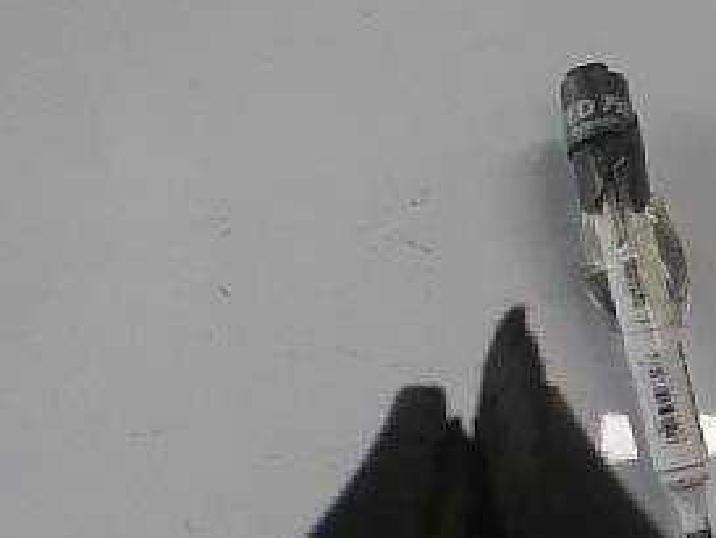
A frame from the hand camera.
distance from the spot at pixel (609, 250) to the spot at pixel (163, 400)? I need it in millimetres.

133

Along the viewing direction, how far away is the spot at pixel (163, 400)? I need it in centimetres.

37.6

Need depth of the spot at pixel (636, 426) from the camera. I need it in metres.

0.357

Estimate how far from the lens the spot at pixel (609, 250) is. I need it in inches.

13.6

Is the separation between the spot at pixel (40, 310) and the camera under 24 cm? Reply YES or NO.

NO.

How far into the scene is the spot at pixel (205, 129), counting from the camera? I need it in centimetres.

39.1

